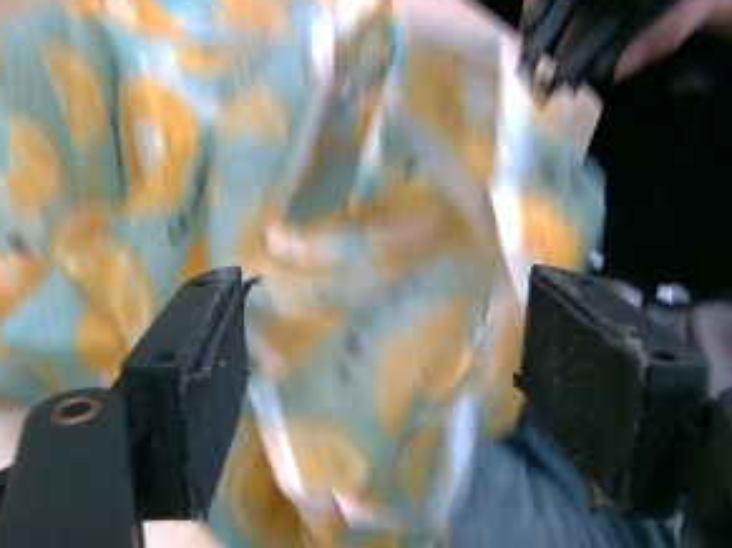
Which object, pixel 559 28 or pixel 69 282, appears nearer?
pixel 69 282

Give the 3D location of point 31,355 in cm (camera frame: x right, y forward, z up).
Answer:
(-11.4, 18.1, -2.8)

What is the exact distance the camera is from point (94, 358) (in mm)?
187

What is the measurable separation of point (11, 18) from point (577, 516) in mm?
423

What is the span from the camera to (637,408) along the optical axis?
0.236ft

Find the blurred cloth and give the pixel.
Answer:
(99,179)

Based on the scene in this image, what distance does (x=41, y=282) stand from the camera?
0.624 ft

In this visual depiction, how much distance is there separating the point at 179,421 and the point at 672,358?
0.063 metres

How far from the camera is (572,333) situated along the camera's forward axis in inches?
3.44

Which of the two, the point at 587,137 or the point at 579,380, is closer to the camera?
the point at 579,380

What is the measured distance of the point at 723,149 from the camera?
505 millimetres

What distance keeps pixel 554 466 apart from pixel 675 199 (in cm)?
33.7

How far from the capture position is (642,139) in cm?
59.2

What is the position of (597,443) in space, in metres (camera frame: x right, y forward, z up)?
(0.033, 0.081, -0.025)

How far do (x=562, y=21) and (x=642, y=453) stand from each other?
0.309m

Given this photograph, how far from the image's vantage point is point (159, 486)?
0.070 meters

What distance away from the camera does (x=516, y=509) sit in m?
0.315

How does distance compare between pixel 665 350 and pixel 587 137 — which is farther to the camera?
pixel 587 137
